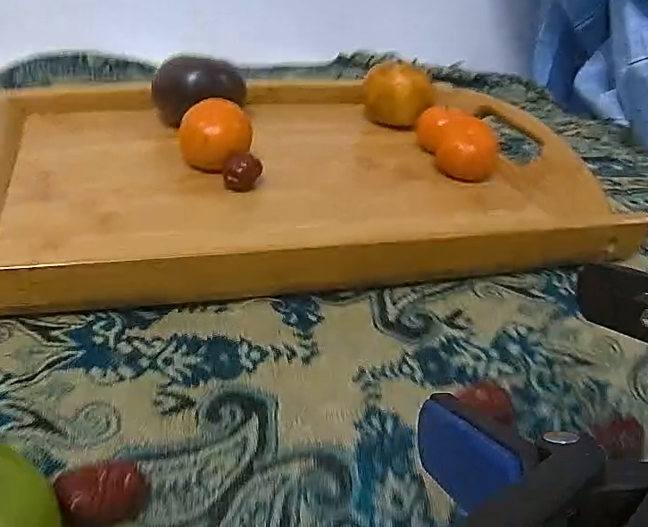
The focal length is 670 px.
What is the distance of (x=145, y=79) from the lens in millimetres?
607

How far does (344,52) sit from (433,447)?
767 mm

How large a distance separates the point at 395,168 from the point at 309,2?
46.1 centimetres

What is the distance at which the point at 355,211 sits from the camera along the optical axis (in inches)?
13.90

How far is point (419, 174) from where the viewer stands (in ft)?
1.33

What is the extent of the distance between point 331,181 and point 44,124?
0.21 meters

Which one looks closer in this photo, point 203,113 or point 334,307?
point 334,307

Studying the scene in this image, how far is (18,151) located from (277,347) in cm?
23.3

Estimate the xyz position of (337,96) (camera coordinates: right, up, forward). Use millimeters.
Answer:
(13, 130, 514)

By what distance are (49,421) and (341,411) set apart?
104 millimetres

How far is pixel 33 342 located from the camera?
244 mm

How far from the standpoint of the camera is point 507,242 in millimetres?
313

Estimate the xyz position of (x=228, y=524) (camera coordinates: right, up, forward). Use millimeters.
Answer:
(-28, -82, 195)

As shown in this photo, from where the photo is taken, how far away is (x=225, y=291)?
27.8cm

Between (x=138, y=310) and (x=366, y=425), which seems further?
(x=138, y=310)

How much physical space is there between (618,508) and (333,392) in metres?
0.17

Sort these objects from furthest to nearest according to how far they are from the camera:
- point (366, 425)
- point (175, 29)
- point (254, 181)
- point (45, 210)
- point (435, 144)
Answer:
point (175, 29)
point (435, 144)
point (254, 181)
point (45, 210)
point (366, 425)

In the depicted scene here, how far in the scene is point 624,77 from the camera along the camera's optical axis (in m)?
0.70

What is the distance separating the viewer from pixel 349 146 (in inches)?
17.25

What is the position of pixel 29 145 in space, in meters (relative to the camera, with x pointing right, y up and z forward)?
(-0.189, 0.077, 0.396)

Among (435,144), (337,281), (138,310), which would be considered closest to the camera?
(138,310)

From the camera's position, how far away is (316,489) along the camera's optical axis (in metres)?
0.21

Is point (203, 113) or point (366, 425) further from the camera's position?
point (203, 113)
